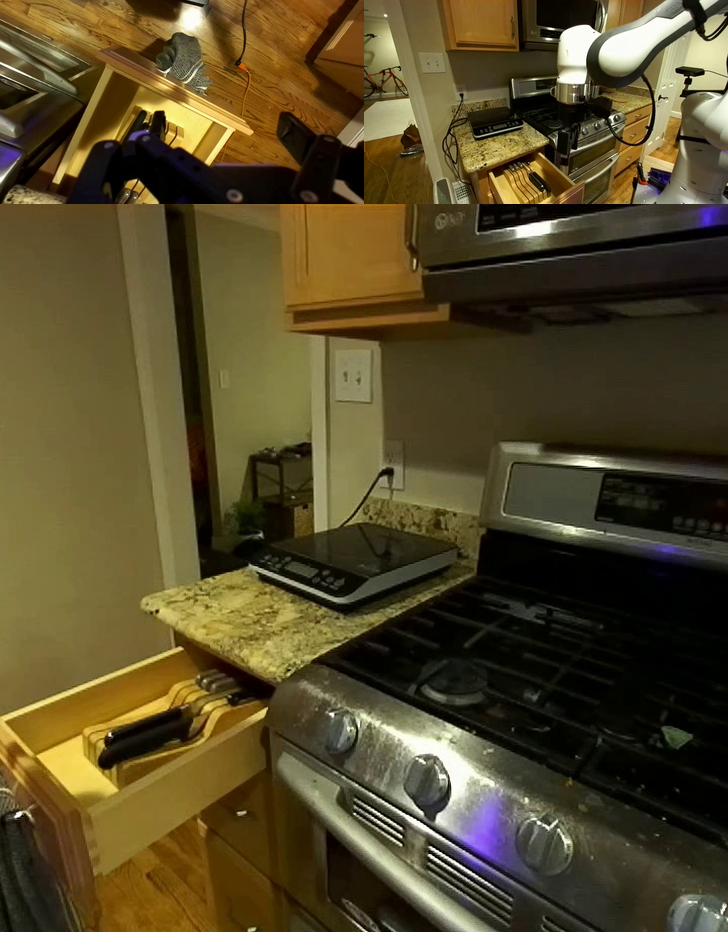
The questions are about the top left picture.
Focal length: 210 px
Answer this for the image: pixel (316, 20) closer to the camera than pixel (31, 56)? Answer yes or no.
Answer:
no
What's the camera depth reading for pixel (107, 193) (metres)? Tell me briefly.
Answer:
Roughly 0.082 m.
I want to know how far pixel (269, 19) is from the camera. Report lengths in metres. Tell me briefly.
Answer:
1.187 m.
